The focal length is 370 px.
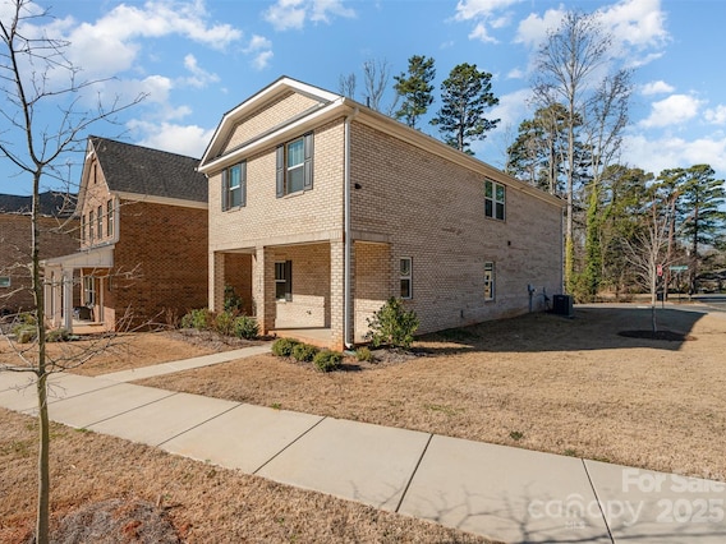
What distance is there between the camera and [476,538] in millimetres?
2813

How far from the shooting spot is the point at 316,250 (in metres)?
13.5

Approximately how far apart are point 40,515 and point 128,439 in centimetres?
213

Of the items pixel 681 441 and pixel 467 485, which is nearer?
pixel 467 485

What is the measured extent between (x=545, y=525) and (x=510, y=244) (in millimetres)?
14380

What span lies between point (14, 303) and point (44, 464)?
938 inches

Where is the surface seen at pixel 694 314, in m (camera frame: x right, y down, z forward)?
(16.76, 2.16, 19.41)

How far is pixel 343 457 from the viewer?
403cm

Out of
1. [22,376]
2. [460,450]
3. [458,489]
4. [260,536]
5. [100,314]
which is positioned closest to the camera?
[260,536]

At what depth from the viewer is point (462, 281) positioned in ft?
42.9

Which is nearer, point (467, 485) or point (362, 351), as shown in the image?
point (467, 485)

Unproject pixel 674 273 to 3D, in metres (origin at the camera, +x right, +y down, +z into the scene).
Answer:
(24.70, 0.14, 30.39)

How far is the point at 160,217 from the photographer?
49.0ft

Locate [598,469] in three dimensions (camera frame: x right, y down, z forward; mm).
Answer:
(2386, 2002, 3840)

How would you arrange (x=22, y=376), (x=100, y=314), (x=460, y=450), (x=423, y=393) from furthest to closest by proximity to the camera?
(x=100, y=314)
(x=22, y=376)
(x=423, y=393)
(x=460, y=450)

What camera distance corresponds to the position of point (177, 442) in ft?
14.3

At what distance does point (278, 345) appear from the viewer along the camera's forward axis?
8.92 m

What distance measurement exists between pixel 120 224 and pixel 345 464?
46.0ft

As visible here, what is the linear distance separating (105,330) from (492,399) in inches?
598

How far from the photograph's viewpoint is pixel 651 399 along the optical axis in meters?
6.21

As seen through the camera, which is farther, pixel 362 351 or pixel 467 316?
pixel 467 316

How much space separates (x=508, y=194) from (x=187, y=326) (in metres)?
14.1

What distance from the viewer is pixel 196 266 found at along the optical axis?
15915mm
